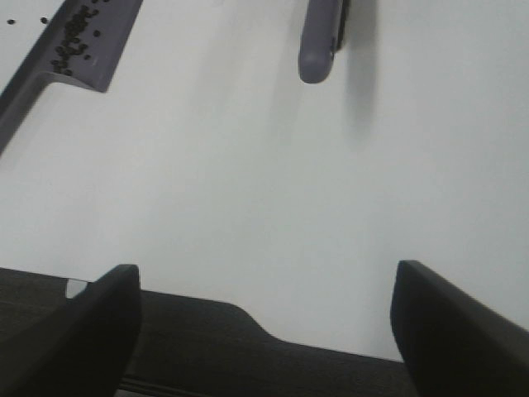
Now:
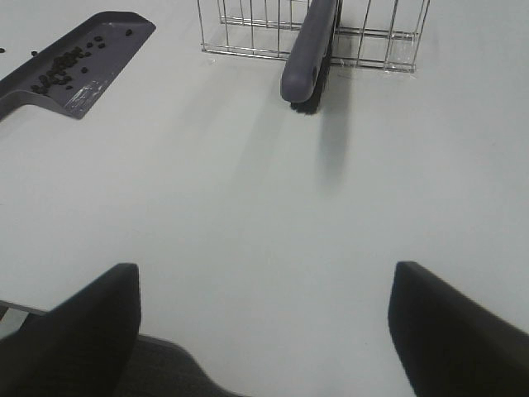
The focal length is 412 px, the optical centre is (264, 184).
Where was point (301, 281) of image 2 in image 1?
[339, 242]
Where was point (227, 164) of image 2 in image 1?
[255, 125]
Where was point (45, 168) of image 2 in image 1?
[87, 152]
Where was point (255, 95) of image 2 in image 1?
[274, 37]
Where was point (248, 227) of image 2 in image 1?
[283, 192]
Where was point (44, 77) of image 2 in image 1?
[60, 48]
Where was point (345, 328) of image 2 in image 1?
[383, 283]
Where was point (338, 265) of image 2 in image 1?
[373, 223]
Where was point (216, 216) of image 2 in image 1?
[252, 184]
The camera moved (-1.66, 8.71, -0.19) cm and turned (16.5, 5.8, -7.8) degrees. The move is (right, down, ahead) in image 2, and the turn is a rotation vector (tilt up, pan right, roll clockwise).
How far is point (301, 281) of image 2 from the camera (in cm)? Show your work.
Match in image 1: (339, 242)
Lens distortion: small
With the camera's turn undone = (339, 242) rotated by (-16.5, -5.8, 7.8) degrees = (283, 378)
Shift in y = 378 - 281 = 97 px
Pixels from centre = 378 - 184 = 194 px
Depth = (focal length × move down - pixels from centre × move ahead) / shift = (412 × 8.71 - 194 × (-0.19)) / 97 = (3588.52 - (-36.86)) / 97 = 3625.38 / 97 = 37.4 cm
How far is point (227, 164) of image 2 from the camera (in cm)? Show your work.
Match in image 1: (255, 125)
Lens distortion: small
With the camera's turn undone = (255, 125) rotated by (-16.5, -5.8, 7.8) degrees = (213, 241)
Shift in y = 241 - 164 = 77 px
Pixels from centre = 241 - 184 = 57 px
Depth = (focal length × move down - pixels from centre × move ahead) / shift = (412 × 8.71 - 57 × (-0.19)) / 77 = (3588.52 - (-10.83)) / 77 = 3599.35 / 77 = 46.7 cm
